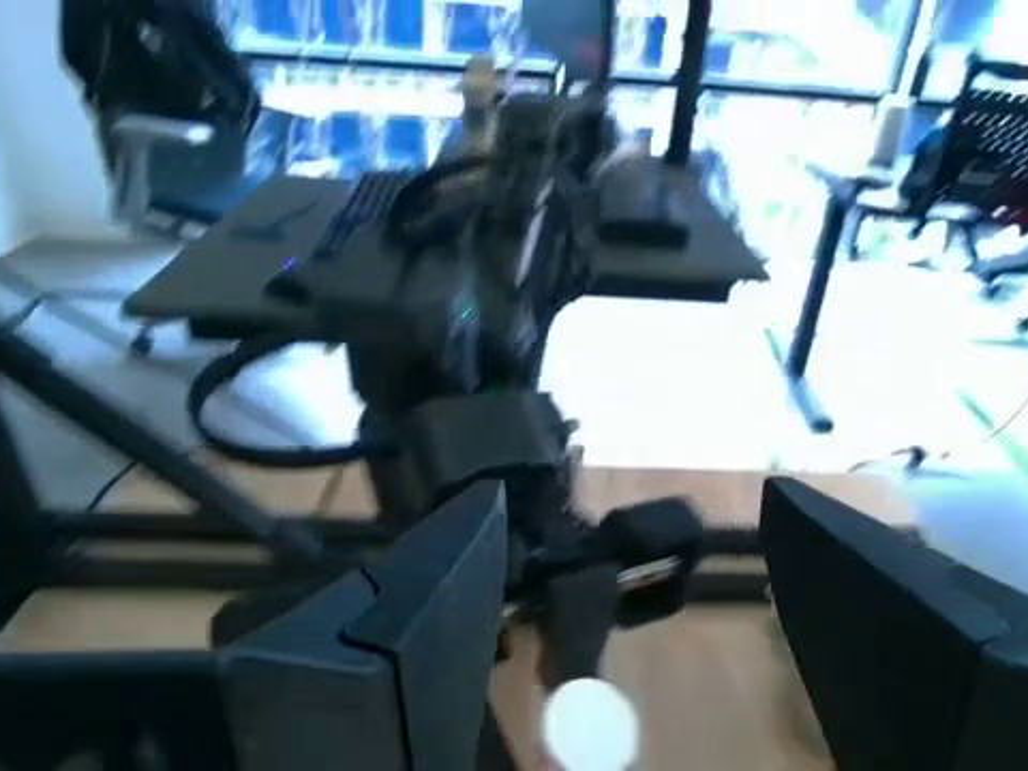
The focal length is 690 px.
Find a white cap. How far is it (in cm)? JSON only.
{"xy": [592, 729], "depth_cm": 22.6}
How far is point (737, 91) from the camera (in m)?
3.33
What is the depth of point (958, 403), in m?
2.64
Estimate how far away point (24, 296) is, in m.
2.78
